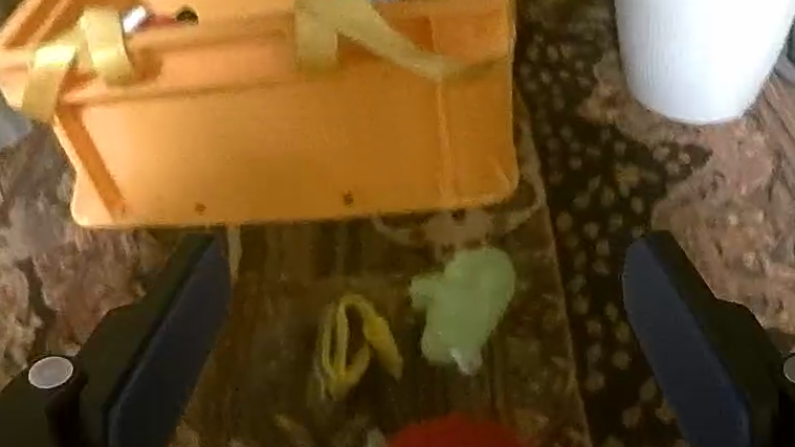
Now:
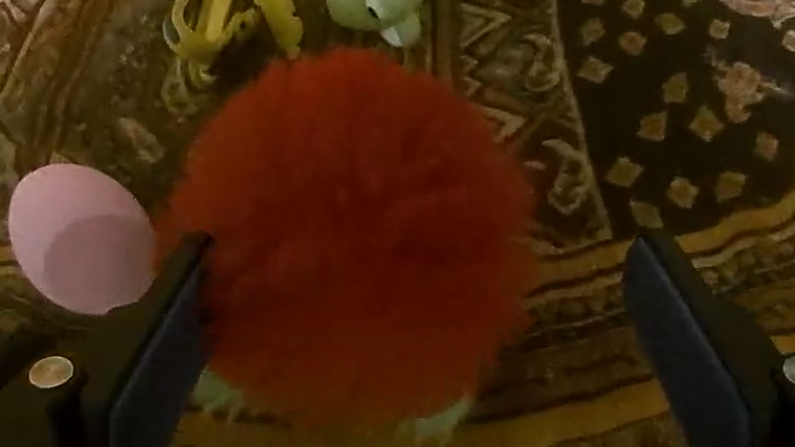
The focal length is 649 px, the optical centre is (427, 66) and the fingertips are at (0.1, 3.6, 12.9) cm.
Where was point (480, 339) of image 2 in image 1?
out of view
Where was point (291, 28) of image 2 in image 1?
[396, 362]
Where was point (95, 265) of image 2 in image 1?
out of view
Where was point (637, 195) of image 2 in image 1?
out of view
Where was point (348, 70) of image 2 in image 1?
[460, 435]
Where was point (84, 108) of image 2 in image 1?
[245, 407]
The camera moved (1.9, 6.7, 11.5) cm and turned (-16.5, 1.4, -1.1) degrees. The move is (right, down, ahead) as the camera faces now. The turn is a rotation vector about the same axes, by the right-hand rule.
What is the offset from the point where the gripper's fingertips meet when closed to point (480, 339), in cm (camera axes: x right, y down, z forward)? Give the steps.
Same point in image 1: out of view, so can't triangulate
Depth by eye ≈ 11.0 cm
Right of the camera ≈ 1.0 cm
Down from the camera ≈ 5.0 cm
Offset = (right, down, depth) - fingertips = (1.0, 5.0, 11.0) - (0.1, 3.6, 12.9) = (0.9, 1.4, -1.9) cm
Would the fingertips close on that exact spot? yes
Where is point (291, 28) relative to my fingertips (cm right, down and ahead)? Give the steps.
Same point in image 1: (396, 362)
Lens distortion: too large to triangulate
Depth by eye ≈ 20.7 cm
Right of the camera = (x - centre x) × depth / focal length = (291 - 427) × 20.7 / 649 = -4.3 cm
Down from the camera = (y - centre y) × depth / focal length = (28 - 66) × 20.7 / 649 = -1.2 cm
Offset = (right, down, depth) - fingertips = (-4.3, -1.2, 20.7) - (0.1, 3.6, 12.9) = (-4.4, -4.8, 7.8) cm
Would the fingertips close on that exact spot? no
